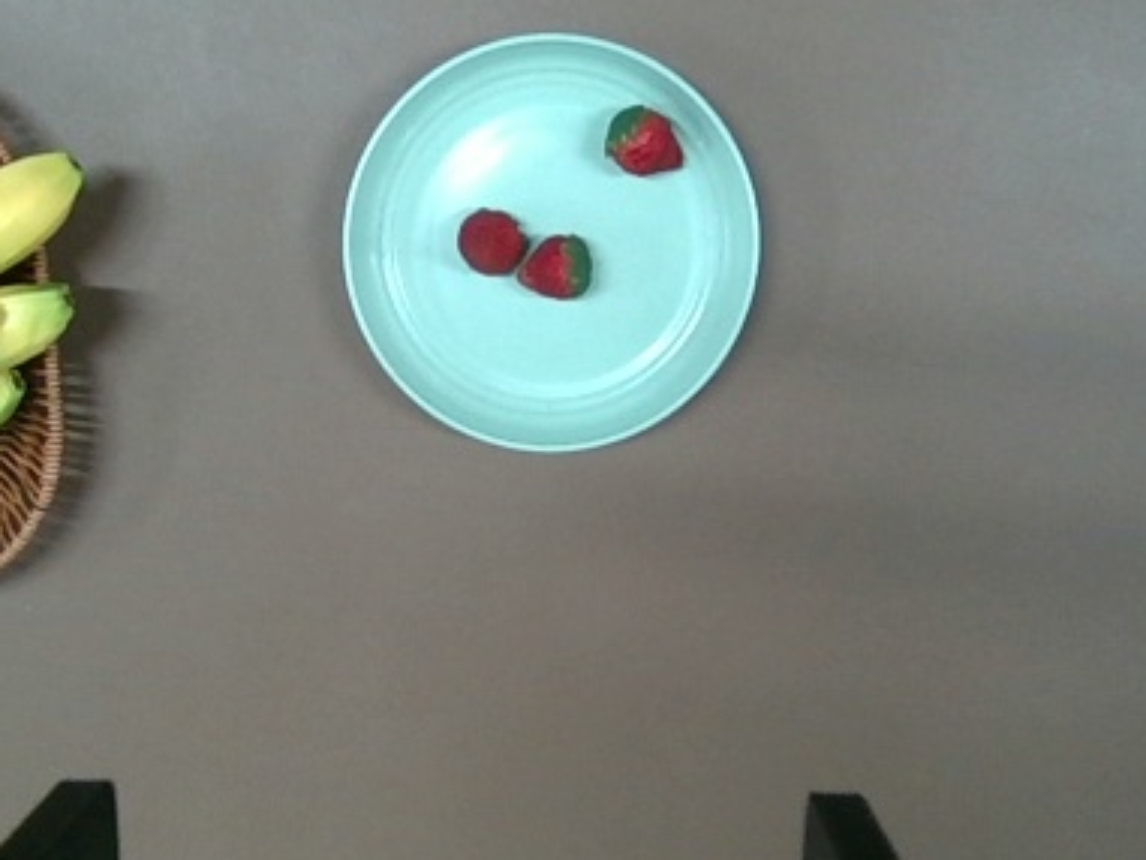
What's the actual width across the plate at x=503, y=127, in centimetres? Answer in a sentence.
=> To fit around the plate at x=503, y=127, the fingers should spread 19.8 cm.
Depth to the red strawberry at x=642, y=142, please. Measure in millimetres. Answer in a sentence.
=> The red strawberry at x=642, y=142 has a depth from the camera of 539 mm.
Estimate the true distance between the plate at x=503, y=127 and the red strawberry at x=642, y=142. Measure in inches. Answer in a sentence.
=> The vector from the plate at x=503, y=127 to the red strawberry at x=642, y=142 has a length of 2.8 in.
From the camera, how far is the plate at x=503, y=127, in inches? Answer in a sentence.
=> The camera sees the plate at x=503, y=127 at a depth of 22.2 in.
